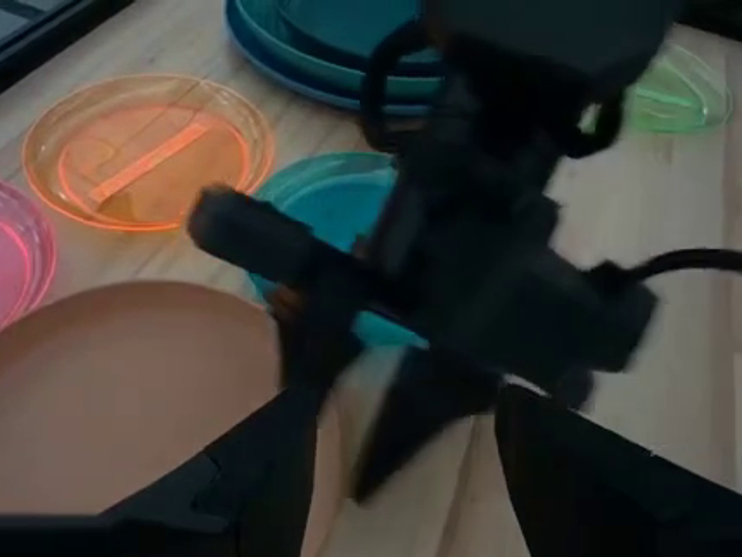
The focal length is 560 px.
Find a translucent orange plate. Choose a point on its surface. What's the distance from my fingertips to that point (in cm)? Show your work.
Where the fingertips would meet: at (415, 415), depth ≈ 11.0 cm
Translucent orange plate: at (149, 137), depth ≈ 39.1 cm
Forward = object depth - fingertip depth = 39.1 - 11.0 = 28.1 cm
Right of the fingertips ≈ -16.0 cm
Down from the fingertips ≈ -14.5 cm
Total distance = √(forward² + right² + down²) = √(28.1² + (-16.0)² + (-14.5)²) = 35.4 cm
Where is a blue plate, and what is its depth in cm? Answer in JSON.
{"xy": [331, 191], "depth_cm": 38.0}
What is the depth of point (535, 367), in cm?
19.0
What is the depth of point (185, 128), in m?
0.402
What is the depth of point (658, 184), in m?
0.433
